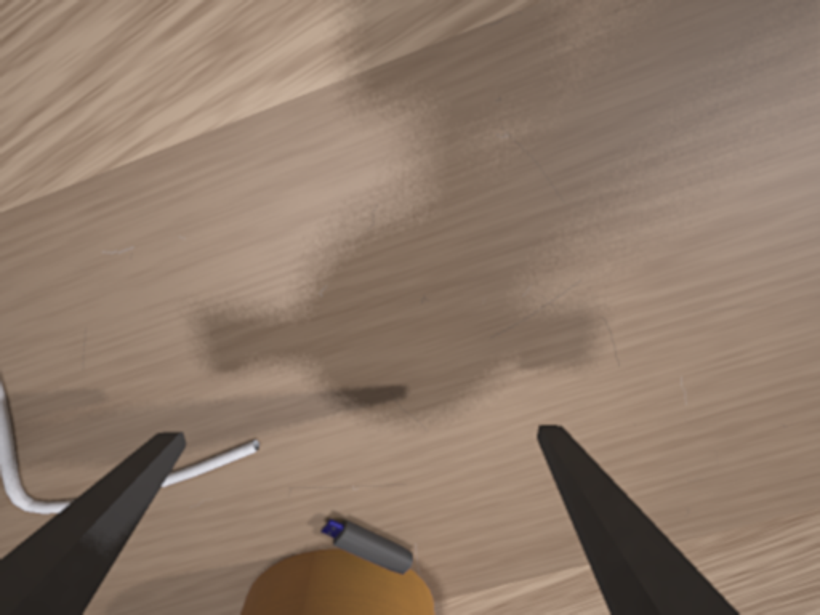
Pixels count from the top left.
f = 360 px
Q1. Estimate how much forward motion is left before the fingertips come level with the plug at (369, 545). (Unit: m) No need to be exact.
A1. Approx. 0.02 m.

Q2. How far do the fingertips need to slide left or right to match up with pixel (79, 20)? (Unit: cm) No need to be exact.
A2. I'd say 7 cm left.

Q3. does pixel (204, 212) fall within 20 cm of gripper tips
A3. yep

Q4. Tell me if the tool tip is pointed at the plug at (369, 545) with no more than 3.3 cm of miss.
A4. nope

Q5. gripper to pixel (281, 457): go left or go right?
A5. I'd say left.

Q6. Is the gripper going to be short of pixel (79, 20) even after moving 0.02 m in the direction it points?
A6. yep

